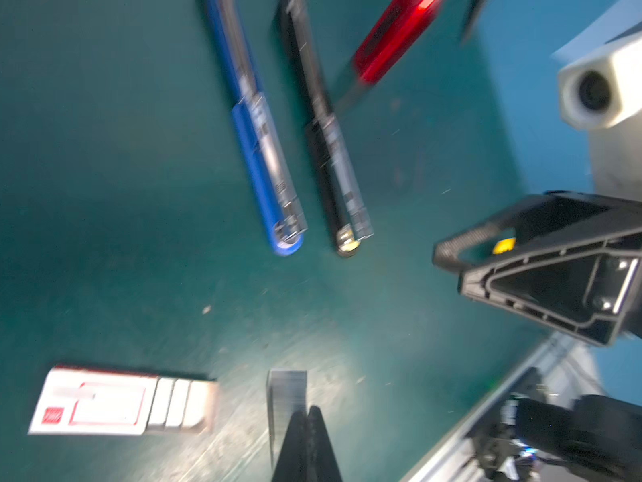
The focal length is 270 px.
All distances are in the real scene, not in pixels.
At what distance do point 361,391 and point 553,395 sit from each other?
425 millimetres

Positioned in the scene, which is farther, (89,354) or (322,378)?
(322,378)

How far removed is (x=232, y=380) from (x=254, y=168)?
0.636ft

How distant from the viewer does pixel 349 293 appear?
320 millimetres

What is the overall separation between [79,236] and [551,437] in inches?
22.49

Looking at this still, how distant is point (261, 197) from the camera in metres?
0.277

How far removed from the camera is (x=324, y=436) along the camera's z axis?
75mm

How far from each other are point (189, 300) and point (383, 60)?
350 millimetres

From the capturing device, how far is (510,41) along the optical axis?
520 millimetres

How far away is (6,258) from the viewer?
180mm

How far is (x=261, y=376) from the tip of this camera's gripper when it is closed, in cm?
18.4

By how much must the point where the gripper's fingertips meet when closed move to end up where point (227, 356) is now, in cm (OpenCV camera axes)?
(-8.1, 4.5, 15.1)

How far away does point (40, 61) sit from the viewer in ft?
0.692

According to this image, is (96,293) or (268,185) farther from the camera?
(268,185)

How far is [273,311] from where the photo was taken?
270mm

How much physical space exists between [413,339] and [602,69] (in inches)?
11.51

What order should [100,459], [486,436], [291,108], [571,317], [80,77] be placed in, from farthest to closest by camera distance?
[486,436] → [291,108] → [80,77] → [100,459] → [571,317]

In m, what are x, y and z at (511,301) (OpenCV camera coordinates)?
(0.116, 0.035, 0.171)

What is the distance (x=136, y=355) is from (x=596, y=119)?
0.332m

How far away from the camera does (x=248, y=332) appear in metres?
0.254

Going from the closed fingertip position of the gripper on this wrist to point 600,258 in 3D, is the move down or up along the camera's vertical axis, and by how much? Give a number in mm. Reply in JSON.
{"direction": "up", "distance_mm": 48}

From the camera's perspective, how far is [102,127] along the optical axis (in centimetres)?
22.4

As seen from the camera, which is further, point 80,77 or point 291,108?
point 291,108

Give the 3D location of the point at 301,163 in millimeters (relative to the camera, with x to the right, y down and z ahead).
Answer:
(-24, -83, 318)

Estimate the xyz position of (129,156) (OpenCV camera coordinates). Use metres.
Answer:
(-0.168, -0.068, 0.230)

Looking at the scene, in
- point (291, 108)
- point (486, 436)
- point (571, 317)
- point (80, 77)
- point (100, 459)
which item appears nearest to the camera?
point (571, 317)

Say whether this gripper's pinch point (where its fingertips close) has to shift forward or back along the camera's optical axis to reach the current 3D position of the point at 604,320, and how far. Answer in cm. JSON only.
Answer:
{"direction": "forward", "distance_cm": 5.8}
